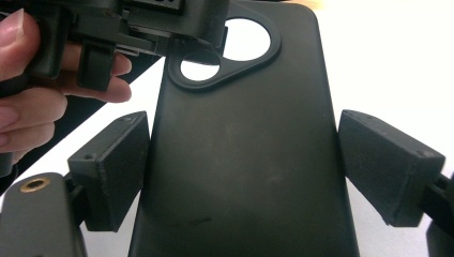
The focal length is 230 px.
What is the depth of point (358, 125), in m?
0.081
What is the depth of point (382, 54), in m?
0.238
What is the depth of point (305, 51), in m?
0.101
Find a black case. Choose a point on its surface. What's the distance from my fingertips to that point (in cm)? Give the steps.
Where the fingertips would meet: pixel (245, 141), depth: about 11.2 cm
Black case: pixel (244, 196), depth: about 7.7 cm
Forward = object depth - fingertip depth = 7.7 - 11.2 = -3.5 cm
Right of the fingertips: about -0.3 cm
Down from the fingertips: about 1.6 cm
Distance = sqrt(forward^2 + right^2 + down^2) = sqrt((-3.5)^2 + (-0.3)^2 + 1.6^2) = 3.9 cm
